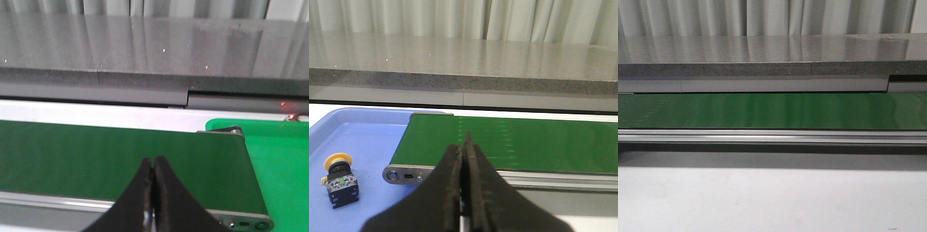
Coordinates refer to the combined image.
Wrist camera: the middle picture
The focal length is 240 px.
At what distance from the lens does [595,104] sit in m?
0.62

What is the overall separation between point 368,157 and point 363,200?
0.10 meters

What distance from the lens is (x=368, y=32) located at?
1.13m

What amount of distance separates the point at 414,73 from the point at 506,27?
713 millimetres

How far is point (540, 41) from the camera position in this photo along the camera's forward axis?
3.727 feet

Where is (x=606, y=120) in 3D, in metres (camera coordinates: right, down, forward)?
(0.349, 0.011, 0.584)

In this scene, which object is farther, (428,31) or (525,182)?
(428,31)

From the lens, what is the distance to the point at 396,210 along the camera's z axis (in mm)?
65

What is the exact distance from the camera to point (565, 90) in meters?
0.60

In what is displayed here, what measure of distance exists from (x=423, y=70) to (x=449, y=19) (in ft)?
2.00

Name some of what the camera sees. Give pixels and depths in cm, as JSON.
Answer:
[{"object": "blue tray", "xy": [367, 140], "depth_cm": 47.0}, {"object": "green belt", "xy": [512, 145], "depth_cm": 35.8}, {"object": "button", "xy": [339, 180], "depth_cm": 32.9}]

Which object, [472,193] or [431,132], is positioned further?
[431,132]

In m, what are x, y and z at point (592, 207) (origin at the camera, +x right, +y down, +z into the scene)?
(0.184, 0.130, 0.347)

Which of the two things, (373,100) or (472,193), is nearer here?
(472,193)

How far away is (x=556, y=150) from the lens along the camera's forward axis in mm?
348

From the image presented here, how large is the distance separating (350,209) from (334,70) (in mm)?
380

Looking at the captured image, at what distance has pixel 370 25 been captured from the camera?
110.7cm

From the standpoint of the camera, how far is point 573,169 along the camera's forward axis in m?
0.31
